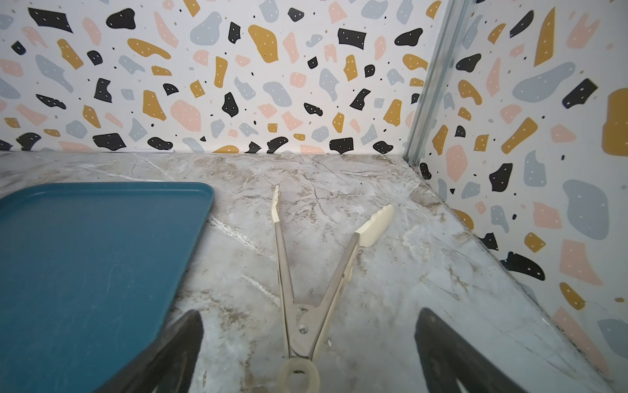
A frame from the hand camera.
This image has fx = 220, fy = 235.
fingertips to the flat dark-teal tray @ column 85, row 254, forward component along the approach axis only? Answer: 4.7 in
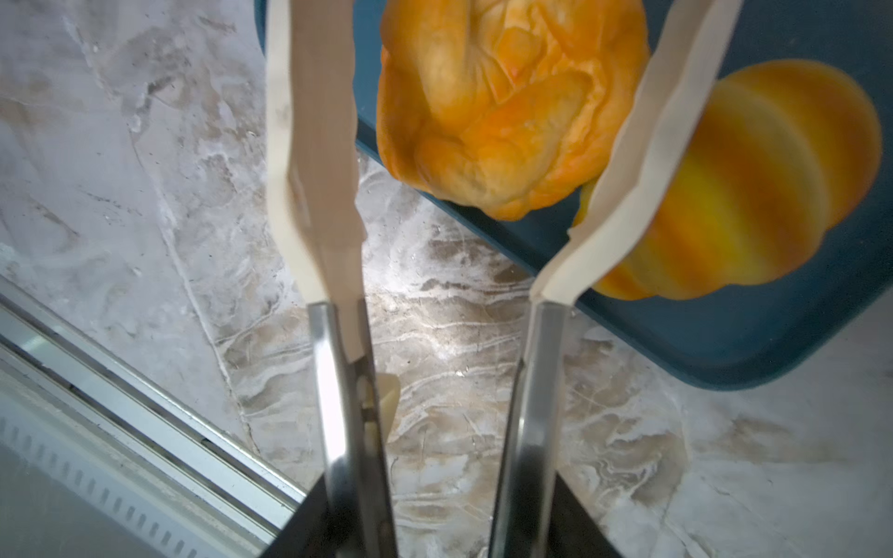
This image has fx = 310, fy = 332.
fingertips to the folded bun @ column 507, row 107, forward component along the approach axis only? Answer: 1.5 in
